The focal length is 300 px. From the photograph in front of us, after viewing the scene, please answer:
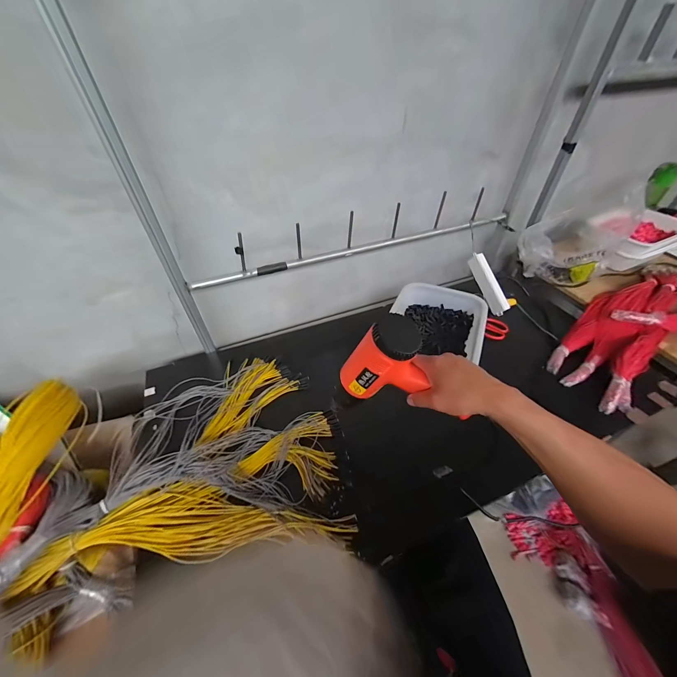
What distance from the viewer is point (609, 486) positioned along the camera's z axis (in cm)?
30.5

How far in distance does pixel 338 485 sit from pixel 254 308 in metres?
0.546

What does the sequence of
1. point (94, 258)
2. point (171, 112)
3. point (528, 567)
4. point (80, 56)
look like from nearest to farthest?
point (80, 56), point (171, 112), point (94, 258), point (528, 567)

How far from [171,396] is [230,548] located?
37.9 cm

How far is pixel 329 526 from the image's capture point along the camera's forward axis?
51.7 cm

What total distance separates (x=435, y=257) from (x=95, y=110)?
0.929 meters

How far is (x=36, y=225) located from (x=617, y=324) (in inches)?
53.48

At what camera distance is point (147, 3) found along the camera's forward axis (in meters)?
0.457

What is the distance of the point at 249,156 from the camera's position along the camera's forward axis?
655 mm

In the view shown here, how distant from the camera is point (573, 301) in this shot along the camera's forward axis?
37.11 inches

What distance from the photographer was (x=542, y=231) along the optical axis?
36.20 inches

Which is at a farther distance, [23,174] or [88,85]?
[23,174]

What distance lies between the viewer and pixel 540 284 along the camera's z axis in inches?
38.24

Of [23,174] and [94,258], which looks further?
[94,258]

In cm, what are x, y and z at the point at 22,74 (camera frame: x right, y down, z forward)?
(-49.0, -40.9, 45.9)

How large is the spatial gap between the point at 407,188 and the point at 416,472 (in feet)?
2.545

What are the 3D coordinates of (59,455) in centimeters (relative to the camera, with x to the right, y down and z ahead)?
(-54.5, 22.9, 58.0)

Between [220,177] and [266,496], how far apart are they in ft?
2.164

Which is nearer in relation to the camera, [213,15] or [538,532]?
[213,15]

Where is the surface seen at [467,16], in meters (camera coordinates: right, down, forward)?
(0.254, -0.636, 0.587)

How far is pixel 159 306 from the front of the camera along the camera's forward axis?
2.507 ft

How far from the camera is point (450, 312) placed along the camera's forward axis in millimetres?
900

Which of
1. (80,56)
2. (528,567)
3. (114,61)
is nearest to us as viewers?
(80,56)
